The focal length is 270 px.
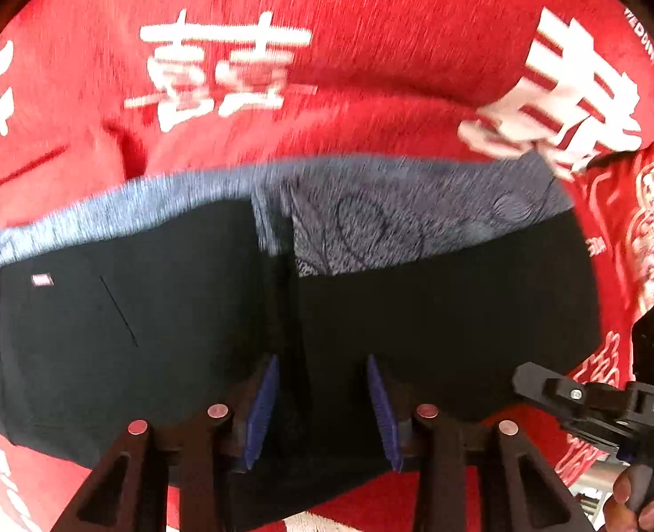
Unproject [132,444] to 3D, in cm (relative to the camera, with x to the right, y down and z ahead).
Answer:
(-5.6, 4.9, 5.1)

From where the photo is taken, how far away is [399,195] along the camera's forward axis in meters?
0.17

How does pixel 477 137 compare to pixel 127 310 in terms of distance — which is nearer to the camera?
pixel 127 310

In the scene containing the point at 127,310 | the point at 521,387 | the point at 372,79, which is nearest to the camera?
the point at 521,387

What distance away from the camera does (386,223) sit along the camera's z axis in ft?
0.53

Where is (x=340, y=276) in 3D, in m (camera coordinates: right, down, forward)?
(0.008, 0.006, 0.153)

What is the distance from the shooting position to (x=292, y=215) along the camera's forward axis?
0.523ft

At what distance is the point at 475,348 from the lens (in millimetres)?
137

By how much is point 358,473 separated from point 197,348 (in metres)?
0.11

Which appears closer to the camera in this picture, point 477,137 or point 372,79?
point 372,79

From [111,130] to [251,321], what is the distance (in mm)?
271

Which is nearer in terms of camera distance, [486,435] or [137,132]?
[486,435]

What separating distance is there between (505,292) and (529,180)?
0.10m

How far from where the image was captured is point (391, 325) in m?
0.14

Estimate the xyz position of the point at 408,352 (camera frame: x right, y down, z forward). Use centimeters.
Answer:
(4.3, 4.5, 13.7)

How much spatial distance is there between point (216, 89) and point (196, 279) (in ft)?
0.64

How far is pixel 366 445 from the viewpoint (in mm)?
117

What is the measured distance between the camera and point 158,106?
0.700ft

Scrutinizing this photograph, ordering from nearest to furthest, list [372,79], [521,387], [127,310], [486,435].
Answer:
[486,435], [521,387], [127,310], [372,79]

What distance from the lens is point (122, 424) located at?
4.52 inches

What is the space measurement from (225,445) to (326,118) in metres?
0.23

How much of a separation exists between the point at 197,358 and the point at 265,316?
0.153 feet

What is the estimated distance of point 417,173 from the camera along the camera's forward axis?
0.17 meters
